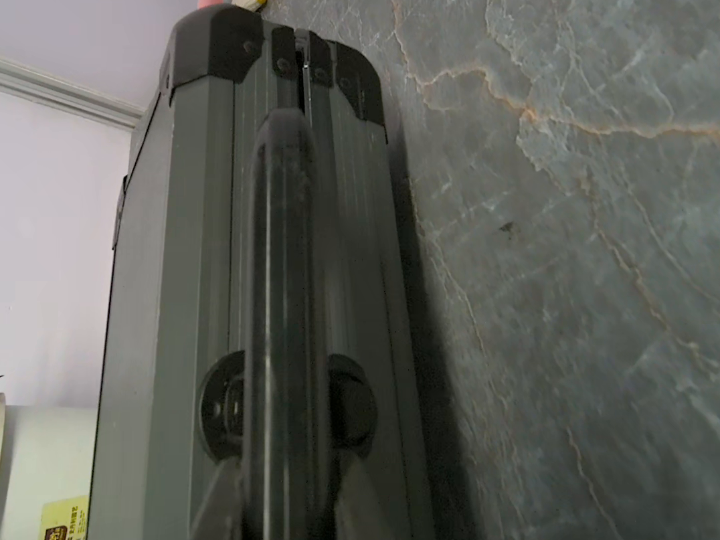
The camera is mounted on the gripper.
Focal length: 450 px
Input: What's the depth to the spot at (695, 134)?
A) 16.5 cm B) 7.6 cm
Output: A
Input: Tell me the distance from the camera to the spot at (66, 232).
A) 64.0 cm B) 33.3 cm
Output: A
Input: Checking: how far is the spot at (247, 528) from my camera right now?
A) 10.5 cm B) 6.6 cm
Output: B
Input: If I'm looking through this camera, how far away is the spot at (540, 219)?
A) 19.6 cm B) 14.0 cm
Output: A
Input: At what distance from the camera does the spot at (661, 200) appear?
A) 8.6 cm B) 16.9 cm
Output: B
